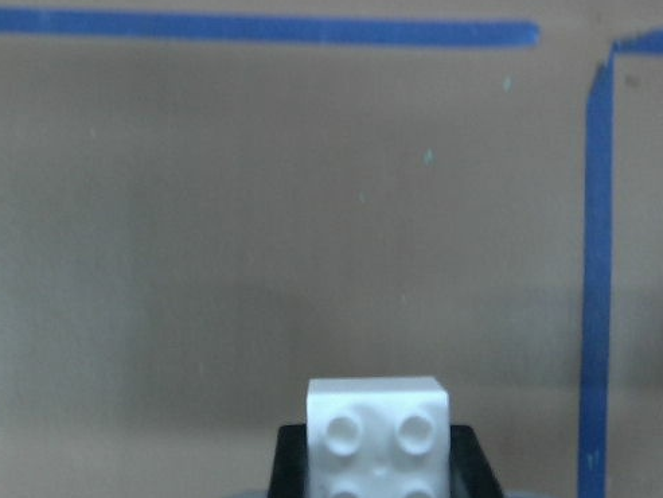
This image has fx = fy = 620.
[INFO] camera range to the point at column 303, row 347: 23.6 centimetres
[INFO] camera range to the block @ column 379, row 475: 13.7 centimetres
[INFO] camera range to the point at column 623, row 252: 23.4 centimetres
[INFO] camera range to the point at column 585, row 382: 23.4 centimetres
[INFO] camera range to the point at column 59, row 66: 23.6 centimetres
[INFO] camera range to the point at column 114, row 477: 23.7 centimetres
